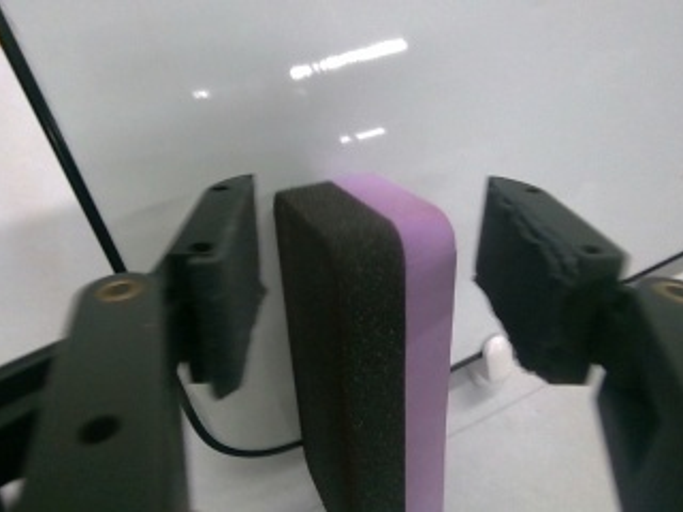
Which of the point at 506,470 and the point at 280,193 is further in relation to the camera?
the point at 506,470

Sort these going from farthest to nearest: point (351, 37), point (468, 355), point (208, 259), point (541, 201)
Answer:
point (468, 355) > point (351, 37) > point (541, 201) > point (208, 259)

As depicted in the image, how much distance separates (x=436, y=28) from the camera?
0.432 ft

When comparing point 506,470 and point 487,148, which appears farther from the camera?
point 506,470

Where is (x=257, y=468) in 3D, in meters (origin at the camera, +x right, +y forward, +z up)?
(-0.035, 0.189, -0.087)

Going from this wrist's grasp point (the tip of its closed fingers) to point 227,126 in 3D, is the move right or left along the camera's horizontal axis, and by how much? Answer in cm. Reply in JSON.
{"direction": "left", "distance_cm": 3.4}

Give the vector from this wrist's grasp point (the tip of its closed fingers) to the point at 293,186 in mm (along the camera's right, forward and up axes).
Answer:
(-18, 20, 15)

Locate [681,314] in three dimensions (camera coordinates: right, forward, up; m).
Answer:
(0.055, 0.074, -0.009)

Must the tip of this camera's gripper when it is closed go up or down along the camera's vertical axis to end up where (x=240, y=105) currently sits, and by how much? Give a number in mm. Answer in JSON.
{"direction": "up", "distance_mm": 34}

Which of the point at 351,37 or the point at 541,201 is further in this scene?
the point at 351,37

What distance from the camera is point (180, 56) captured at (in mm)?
109

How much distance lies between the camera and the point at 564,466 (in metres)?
0.20

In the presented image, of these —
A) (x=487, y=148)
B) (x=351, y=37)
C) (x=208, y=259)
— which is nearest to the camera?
(x=208, y=259)

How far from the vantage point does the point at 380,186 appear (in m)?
0.11

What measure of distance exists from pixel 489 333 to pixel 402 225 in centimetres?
11.6

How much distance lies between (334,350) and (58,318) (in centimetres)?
16.5

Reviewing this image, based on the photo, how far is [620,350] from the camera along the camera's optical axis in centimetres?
8.0

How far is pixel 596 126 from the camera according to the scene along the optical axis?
17.0 centimetres

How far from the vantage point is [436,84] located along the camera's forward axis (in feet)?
0.45

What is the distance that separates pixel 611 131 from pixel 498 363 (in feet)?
0.33

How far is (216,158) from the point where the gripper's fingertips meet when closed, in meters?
0.04

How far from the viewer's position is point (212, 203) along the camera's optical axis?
0.321 feet

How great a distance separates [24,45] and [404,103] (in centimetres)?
9.4

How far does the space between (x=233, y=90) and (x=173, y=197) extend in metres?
0.03

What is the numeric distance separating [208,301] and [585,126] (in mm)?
153

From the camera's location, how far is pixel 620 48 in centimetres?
16.0

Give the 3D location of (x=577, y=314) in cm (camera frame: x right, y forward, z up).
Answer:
(4.4, 8.6, -1.1)
